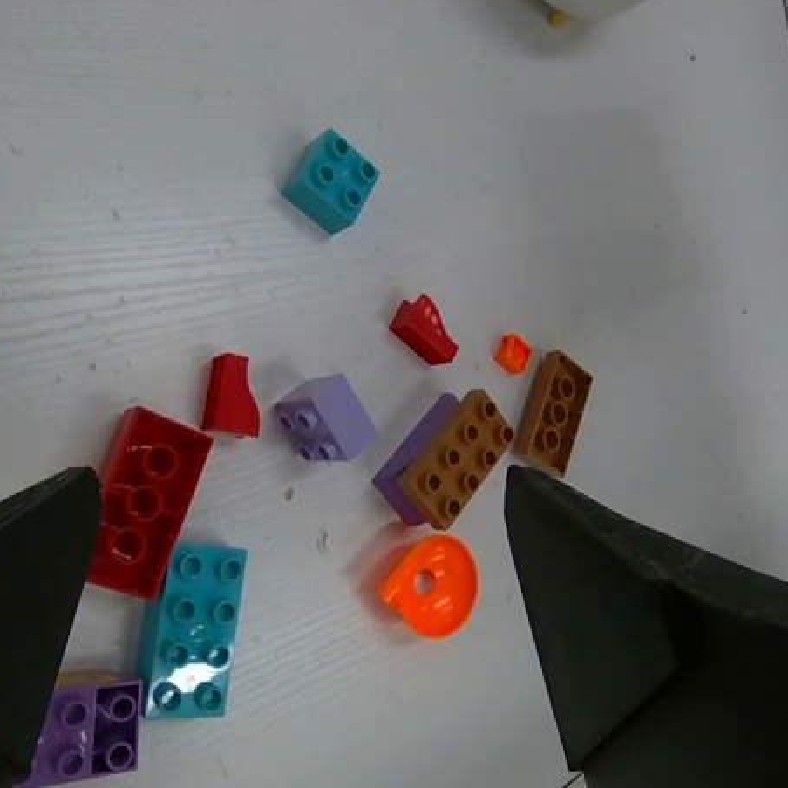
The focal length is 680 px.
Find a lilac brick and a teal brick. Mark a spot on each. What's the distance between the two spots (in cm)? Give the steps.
Lilac brick: pixel (325, 415), depth ~ 27.7 cm
Teal brick: pixel (194, 626), depth ~ 25.5 cm
Gap in the image plane ~ 9.3 cm
Depth gap = 27.7 - 25.5 = 2.2 cm
Straight-line distance = sqrt(gap in the image plane**2 + depth gap**2) = sqrt(9.3**2 + 2.2**2) = 9.6 cm
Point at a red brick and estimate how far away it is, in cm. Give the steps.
Location: (145, 499)
Opposite edges: (109, 587), (170, 418)
Size in the image = sqrt((170 - 109)**2 + (587 - 418)**2) = 180 px
Real size ~ 6.4 cm
Distance from the camera = focal length * real size / size in the image = 680 * 6.4 / 180 = 24.2 cm
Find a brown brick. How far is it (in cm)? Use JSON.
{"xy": [461, 457], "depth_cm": 31.1}
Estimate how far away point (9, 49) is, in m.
0.253
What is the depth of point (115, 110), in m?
0.272
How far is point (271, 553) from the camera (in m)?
0.294
